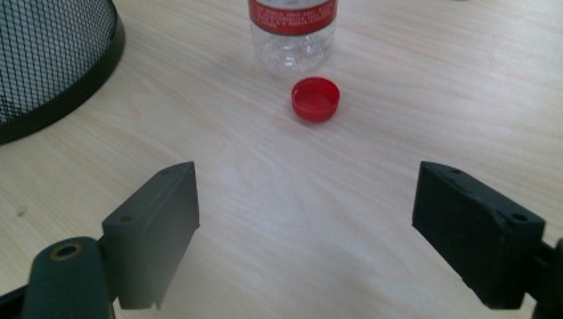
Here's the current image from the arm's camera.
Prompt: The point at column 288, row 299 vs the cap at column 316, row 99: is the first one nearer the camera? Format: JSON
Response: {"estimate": true}

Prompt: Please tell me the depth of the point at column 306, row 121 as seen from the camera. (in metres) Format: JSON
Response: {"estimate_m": 0.198}

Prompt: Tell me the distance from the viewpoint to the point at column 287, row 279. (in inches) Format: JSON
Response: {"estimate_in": 5.8}

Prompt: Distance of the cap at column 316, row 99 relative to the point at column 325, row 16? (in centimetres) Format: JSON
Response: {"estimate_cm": 5.3}

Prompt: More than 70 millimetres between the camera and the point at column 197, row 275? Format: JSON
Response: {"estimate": true}

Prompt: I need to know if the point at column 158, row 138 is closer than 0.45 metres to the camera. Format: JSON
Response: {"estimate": true}

